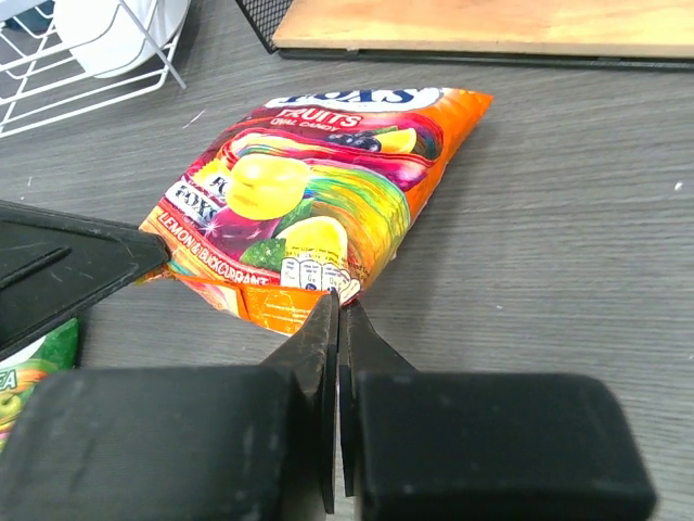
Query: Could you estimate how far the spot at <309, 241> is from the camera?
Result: 14.6 centimeters
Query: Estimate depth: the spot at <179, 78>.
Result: 33.7 centimeters
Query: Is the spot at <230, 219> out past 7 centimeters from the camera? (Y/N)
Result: Y
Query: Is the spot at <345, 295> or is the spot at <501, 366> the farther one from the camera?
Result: the spot at <501, 366>
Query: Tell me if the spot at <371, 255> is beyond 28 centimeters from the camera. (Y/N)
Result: N
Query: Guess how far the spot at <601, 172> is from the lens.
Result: 19.2 centimeters
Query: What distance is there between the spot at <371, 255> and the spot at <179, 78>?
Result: 28.1 centimeters
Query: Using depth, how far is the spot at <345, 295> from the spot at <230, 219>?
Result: 6.2 centimeters
